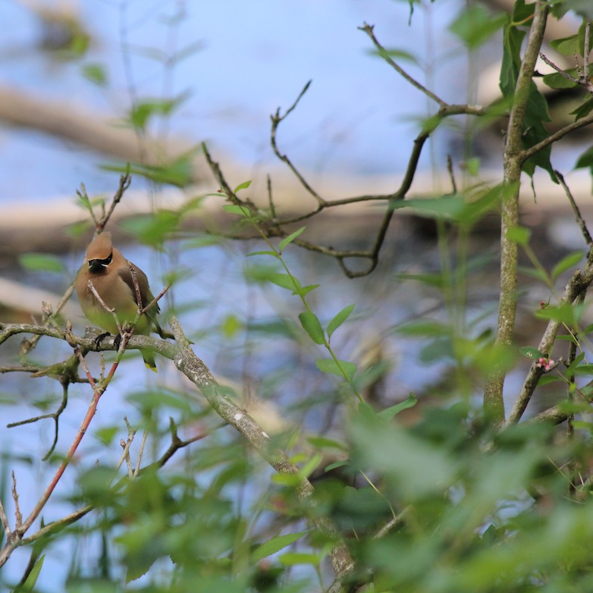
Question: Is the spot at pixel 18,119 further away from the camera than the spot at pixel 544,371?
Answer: Yes.

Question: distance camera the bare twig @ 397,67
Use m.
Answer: 1.53

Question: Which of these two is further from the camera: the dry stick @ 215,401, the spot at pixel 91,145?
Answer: spot at pixel 91,145

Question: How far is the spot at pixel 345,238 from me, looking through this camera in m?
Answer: 4.25

